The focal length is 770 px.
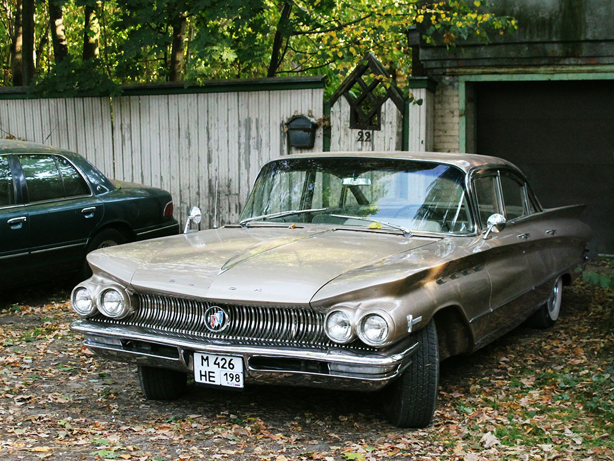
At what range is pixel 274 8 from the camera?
17.2 meters

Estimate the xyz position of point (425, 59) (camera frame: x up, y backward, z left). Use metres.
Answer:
(2.42, -10.88, -1.67)

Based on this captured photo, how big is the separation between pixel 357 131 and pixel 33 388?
6090mm

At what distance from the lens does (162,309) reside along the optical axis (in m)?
4.51

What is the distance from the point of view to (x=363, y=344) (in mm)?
4092

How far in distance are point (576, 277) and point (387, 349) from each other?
403cm

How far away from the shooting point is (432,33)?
419 inches

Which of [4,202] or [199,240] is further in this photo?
[4,202]

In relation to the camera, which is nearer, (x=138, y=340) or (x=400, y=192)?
(x=138, y=340)

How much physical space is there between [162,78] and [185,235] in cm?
1348

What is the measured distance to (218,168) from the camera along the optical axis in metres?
11.1

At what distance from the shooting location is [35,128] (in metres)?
12.3

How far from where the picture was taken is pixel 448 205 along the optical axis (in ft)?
17.8

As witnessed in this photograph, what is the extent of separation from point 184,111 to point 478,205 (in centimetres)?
663

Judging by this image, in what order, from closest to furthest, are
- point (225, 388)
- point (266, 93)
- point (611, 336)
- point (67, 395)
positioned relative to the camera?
point (225, 388), point (67, 395), point (611, 336), point (266, 93)

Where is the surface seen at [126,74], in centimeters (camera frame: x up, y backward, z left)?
(242, -1194, 280)

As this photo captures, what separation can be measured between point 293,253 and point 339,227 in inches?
31.7

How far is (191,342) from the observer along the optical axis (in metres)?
4.28

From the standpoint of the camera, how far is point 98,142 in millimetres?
11815

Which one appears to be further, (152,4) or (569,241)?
(152,4)

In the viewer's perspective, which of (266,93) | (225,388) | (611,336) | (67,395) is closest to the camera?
(225,388)

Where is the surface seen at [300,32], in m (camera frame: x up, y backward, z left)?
(3.16, -12.31, 0.10)

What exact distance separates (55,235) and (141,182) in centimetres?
390
